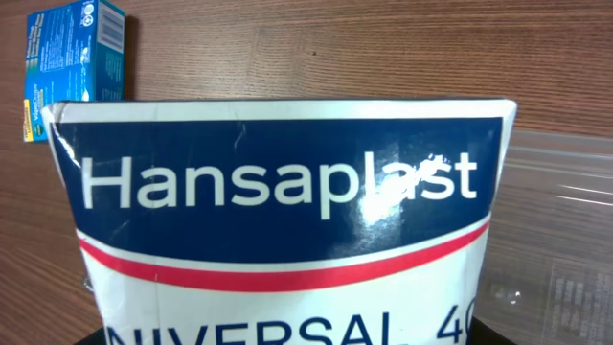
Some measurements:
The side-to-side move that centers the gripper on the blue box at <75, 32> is 18 centimeters to the left.
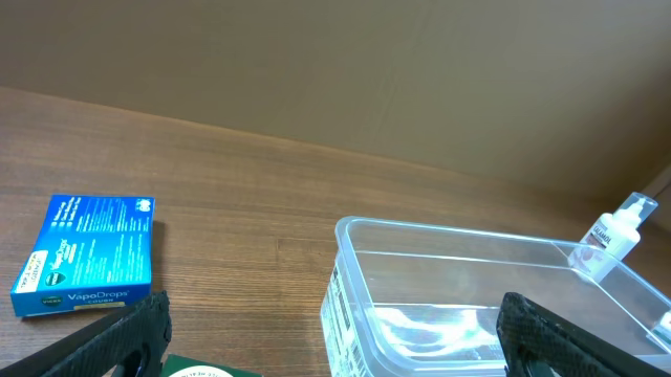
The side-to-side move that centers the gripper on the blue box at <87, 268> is 18 centimeters to the left.
